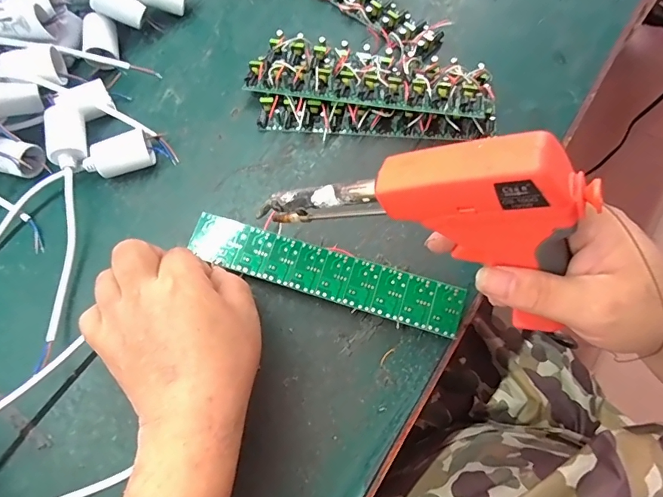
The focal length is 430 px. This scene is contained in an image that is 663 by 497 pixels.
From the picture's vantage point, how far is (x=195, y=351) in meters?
0.234

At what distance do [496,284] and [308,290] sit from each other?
13.5 centimetres

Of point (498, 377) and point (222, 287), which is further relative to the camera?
point (498, 377)

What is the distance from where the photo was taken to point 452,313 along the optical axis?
302 mm

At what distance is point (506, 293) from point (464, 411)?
245 millimetres

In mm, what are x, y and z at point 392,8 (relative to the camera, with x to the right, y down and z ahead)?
(57, -227, 404)

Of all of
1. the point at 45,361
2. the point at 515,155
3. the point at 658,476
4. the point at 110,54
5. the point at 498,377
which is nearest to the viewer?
the point at 515,155

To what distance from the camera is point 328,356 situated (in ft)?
1.014

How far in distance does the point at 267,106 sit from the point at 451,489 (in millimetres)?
335

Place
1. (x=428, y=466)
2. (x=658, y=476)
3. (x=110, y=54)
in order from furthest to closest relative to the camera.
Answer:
1. (x=110, y=54)
2. (x=428, y=466)
3. (x=658, y=476)

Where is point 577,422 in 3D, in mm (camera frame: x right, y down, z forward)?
(239, 169, 415)

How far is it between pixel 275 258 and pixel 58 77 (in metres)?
0.252

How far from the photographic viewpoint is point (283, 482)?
0.283 meters

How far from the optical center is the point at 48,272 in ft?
1.106

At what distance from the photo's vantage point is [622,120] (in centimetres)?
139.3

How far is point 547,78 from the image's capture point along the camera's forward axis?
1.285ft

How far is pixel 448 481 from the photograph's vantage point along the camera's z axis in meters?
0.316

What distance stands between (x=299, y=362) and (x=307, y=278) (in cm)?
6.1

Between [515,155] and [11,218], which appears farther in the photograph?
[11,218]

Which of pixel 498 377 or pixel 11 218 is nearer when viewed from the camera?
pixel 11 218

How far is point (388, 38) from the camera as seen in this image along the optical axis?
394mm

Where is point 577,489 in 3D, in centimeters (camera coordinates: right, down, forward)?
(14.6, 14.3, 25.5)

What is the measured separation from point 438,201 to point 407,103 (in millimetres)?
175
